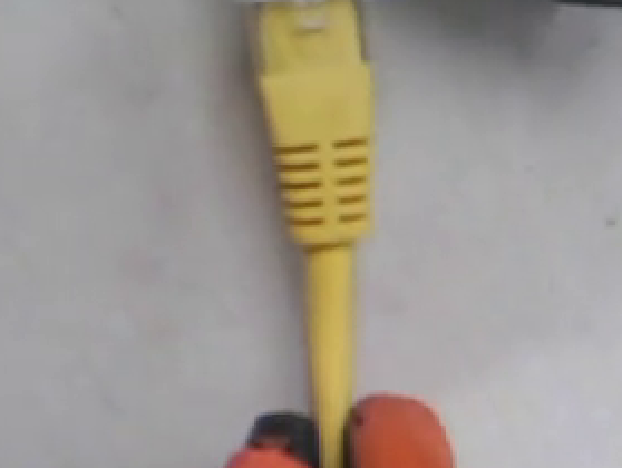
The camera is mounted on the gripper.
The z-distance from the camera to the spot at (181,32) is 12.6 centimeters.
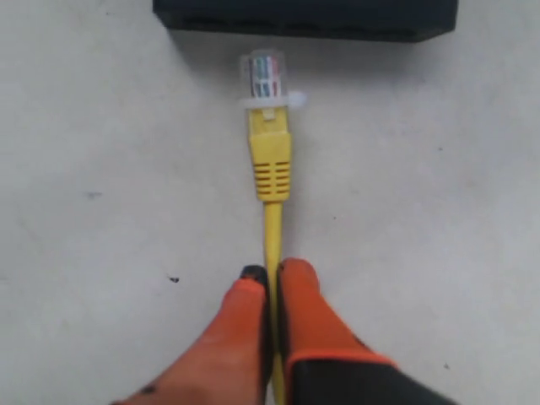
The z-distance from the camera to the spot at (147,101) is 13.3 centimeters.
